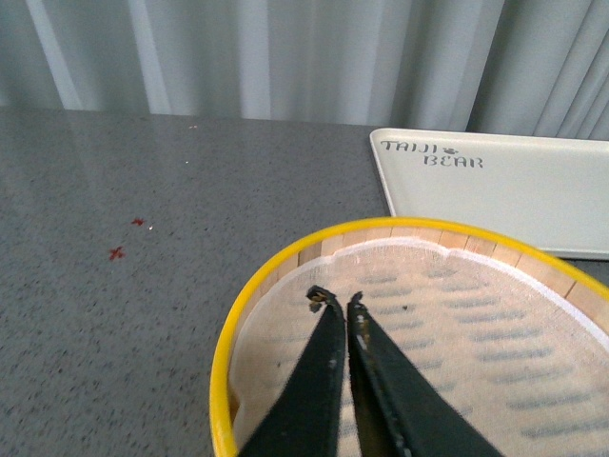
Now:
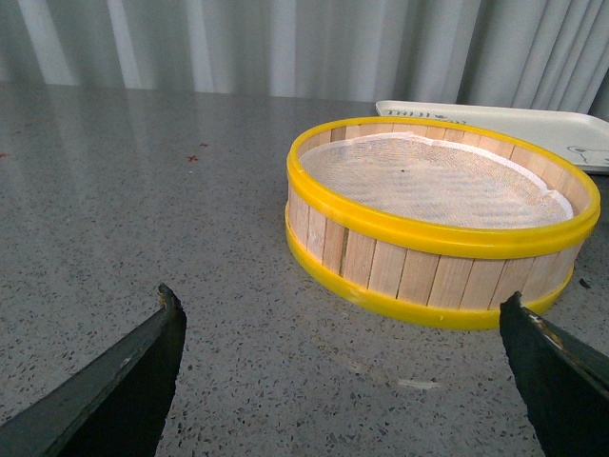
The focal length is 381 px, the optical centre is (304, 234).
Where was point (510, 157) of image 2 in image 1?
[566, 295]
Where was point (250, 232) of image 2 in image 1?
[167, 446]
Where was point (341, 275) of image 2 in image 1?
out of view
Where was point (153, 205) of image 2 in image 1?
[31, 373]
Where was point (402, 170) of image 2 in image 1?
[405, 307]
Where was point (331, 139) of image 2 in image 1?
[299, 263]
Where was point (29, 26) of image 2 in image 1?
out of view
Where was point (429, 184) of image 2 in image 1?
[445, 342]
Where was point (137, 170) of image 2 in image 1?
[30, 285]
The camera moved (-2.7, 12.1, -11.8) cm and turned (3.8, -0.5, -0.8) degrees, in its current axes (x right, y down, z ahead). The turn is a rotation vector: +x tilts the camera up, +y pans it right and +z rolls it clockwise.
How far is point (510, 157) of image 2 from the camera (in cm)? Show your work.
Same point in image 1: (566, 295)
Lens distortion: small
Corrected for the turn = (566, 295) rotated by (-3.8, 0.5, 0.8) degrees = (573, 325)
Parallax in y = 325 - 157 = 168 px
Pixels from centre = 325 - 234 = 91 px
Depth = (focal length · move down - pixels from centre · move ahead) / parallax = (381 · 12.1 - 91 · (-11.8)) / 168 = (4610.1 - (-1073.8)) / 168 = 5683.9 / 168 = 33.8 cm
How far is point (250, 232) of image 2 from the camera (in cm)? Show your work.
Same point in image 1: (167, 446)
Lens distortion: small
Corrected for the turn = (167, 446) rotated by (-3.8, 0.5, 0.8) degrees = (162, 478)
Parallax in y = 478 - 232 = 246 px
Pixels from centre = 478 - 234 = 244 px
Depth = (focal length · move down - pixels from centre · move ahead) / parallax = (381 · 12.1 - 244 · (-11.8)) / 246 = (4610.1 - (-2879.2)) / 246 = 7489.3 / 246 = 30.4 cm
